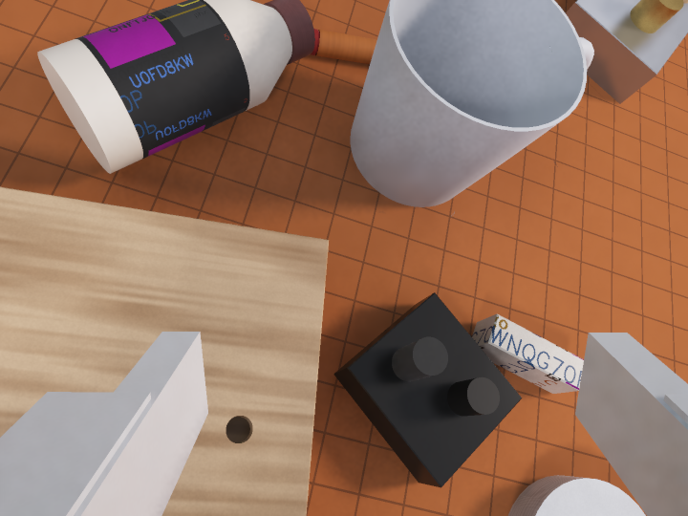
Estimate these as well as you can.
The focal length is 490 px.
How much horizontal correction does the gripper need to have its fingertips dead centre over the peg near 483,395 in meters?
0.064 meters

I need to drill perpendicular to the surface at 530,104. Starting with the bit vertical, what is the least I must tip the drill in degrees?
85 deg

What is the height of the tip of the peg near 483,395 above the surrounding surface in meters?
0.018 meters

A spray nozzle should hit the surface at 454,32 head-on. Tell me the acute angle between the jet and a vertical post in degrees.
84 deg

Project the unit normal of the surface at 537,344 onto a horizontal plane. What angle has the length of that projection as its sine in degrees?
0 deg

